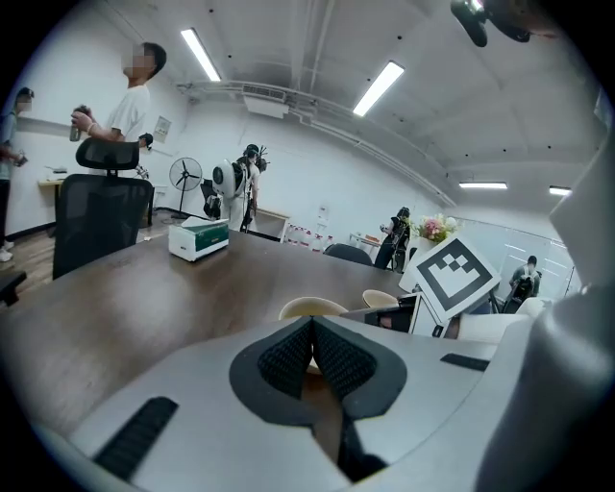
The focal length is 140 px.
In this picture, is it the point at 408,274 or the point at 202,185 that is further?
the point at 202,185

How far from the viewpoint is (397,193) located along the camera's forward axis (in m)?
3.393

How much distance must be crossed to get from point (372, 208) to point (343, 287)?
3.476 m

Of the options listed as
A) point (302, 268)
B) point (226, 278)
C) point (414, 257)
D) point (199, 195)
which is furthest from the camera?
point (199, 195)

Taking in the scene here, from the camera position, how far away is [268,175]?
9.769 feet

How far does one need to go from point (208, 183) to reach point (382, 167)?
13.573 feet

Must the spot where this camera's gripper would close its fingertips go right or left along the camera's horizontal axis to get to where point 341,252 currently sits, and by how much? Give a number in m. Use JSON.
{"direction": "right", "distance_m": 0.228}

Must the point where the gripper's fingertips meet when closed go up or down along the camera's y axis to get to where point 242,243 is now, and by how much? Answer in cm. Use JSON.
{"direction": "up", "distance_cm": 5.7}

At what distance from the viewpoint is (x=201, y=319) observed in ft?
0.544

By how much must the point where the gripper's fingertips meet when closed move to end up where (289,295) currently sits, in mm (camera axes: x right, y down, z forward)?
(-48, 56, 191)

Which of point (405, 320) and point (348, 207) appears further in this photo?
point (348, 207)

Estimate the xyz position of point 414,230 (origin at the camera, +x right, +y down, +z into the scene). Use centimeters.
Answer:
(46.6, -6.4, 55.3)

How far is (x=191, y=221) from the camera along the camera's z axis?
27.4 cm

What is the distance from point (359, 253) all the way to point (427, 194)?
431.0cm

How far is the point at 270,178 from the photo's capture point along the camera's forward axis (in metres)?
2.997

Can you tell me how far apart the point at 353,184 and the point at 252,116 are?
2875 mm

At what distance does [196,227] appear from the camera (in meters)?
0.291

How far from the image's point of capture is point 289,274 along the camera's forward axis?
394 mm

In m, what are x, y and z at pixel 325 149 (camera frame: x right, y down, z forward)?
(0.388, -2.191, 2.974)

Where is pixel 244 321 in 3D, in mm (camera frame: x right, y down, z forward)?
(-97, 117, 196)

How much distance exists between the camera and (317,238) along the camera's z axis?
2.900m

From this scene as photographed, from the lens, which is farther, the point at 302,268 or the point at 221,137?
the point at 221,137

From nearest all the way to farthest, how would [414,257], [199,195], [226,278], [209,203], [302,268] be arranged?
[226,278] < [302,268] < [414,257] < [209,203] < [199,195]

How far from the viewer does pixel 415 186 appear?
3426 mm

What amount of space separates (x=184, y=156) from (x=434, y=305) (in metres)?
4.499

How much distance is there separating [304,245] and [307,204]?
94.0 centimetres

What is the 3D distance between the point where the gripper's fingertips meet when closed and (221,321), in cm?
16.2
